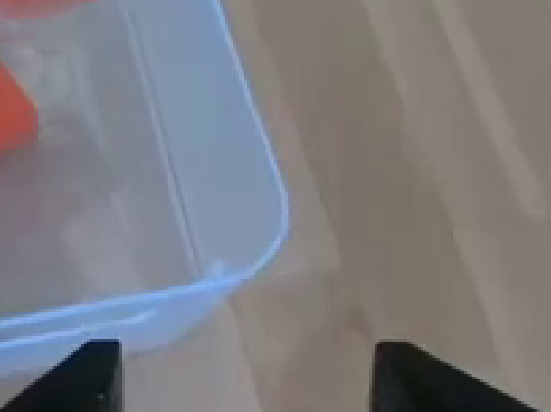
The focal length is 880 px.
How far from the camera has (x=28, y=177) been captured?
326 mm

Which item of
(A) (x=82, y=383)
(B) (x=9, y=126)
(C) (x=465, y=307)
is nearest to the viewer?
(A) (x=82, y=383)

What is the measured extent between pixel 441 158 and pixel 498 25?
0.080 meters

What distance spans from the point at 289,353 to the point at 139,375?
55 mm

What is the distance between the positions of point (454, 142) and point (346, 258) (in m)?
0.076

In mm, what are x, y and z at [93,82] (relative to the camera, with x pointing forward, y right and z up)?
(351, -73, 49)

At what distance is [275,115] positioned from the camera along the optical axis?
1.203 feet

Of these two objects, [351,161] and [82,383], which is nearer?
[82,383]

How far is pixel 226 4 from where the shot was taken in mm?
385

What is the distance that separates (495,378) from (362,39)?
154 millimetres

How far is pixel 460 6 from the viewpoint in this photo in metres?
0.417

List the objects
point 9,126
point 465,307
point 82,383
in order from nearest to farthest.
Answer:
point 82,383
point 9,126
point 465,307

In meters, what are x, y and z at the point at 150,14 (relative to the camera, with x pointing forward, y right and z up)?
(0.362, -0.052, 0.078)

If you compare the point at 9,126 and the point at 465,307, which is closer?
the point at 9,126

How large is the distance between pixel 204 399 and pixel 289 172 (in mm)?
100

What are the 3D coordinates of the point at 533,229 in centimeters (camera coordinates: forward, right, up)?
(37.4, 10.3, -1.0)

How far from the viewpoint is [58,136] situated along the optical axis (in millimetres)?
337

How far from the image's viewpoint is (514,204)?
0.377 metres

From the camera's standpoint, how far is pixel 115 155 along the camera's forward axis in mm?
340

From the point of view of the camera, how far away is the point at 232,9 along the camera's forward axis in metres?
0.384

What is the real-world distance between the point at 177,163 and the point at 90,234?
45mm

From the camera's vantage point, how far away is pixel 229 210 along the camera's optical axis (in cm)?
31.1
